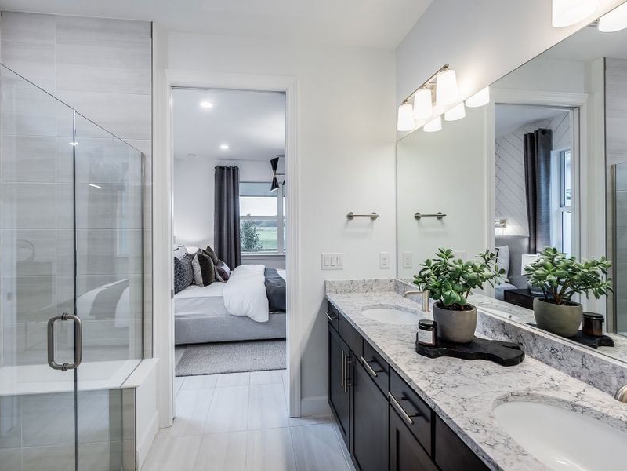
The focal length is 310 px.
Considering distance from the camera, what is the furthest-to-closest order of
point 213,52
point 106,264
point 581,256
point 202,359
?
point 202,359, point 213,52, point 106,264, point 581,256

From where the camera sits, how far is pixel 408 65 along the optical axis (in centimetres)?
210

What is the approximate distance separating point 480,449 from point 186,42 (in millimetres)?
2426

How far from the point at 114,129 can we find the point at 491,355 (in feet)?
7.39

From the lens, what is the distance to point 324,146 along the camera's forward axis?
214 centimetres

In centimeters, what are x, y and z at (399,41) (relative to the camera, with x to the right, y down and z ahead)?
(59, -134, 218)

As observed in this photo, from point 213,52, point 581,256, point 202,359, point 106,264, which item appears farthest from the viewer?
point 202,359

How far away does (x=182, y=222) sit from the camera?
5.44m

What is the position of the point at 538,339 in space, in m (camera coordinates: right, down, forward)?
(0.81, 0.38, 1.17)

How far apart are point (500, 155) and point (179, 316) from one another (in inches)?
121

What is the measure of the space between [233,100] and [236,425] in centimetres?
286

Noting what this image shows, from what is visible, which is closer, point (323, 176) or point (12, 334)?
point (12, 334)

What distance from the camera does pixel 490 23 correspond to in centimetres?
147

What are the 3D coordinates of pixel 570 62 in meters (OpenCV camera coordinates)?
(0.86, -0.58, 1.09)

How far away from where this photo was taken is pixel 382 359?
1.23 m

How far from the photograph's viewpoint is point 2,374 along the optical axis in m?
1.19

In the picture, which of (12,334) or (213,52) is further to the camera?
(213,52)

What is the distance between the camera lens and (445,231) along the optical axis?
1823 millimetres

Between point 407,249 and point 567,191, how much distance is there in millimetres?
1099

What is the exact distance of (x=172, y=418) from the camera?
198 cm

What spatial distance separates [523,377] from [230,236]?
502cm

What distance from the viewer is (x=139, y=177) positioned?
1.85m
